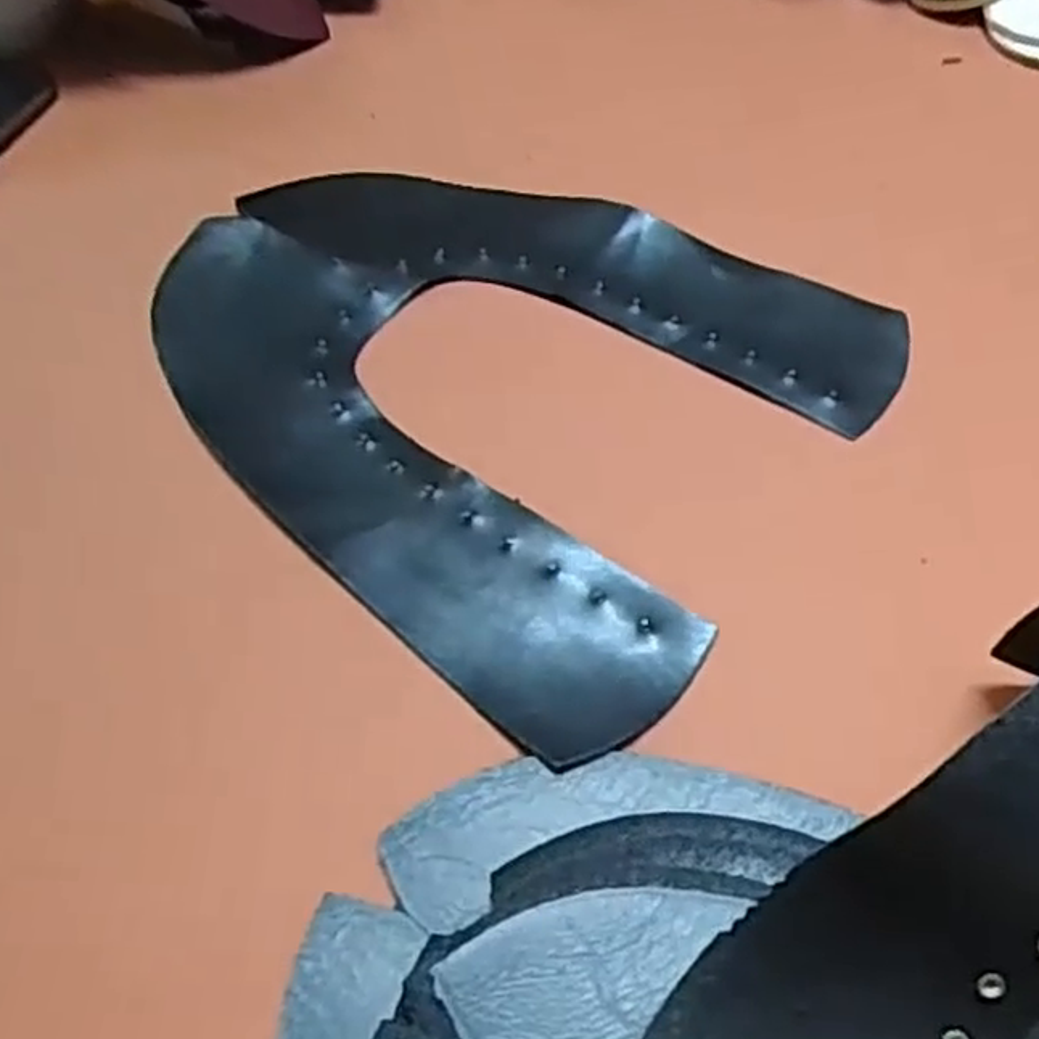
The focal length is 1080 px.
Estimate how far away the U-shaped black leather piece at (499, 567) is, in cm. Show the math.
Edge pixels: (167, 269), (708, 658)
Actual size: about 26.1 cm
Size in pixels = sqrt((708 - 167)^2 + (658 - 269)^2) = 666 px
Distance from the camera = focal length * actual size / size in pixels = 1080 * 26.1 / 666 = 42.3 cm
